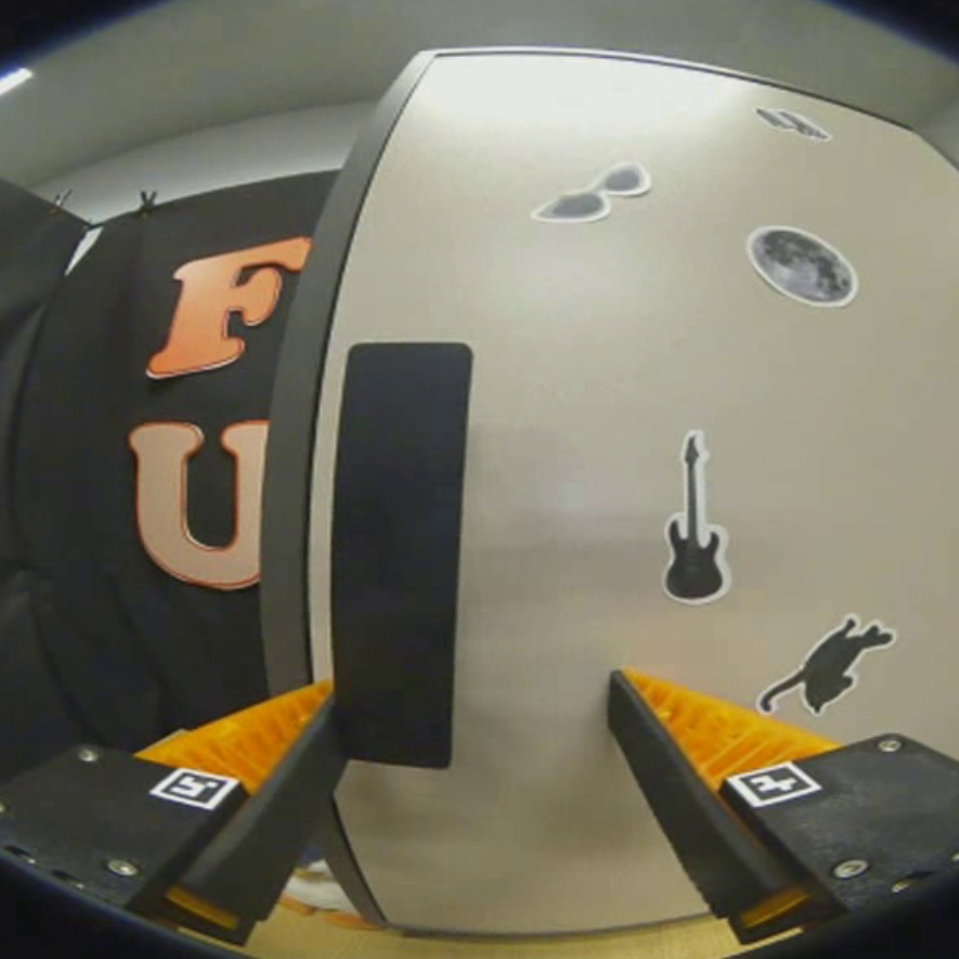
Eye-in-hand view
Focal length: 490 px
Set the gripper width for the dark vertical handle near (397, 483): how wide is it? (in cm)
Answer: 3.3 centimetres
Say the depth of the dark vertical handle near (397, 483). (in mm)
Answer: 122 millimetres
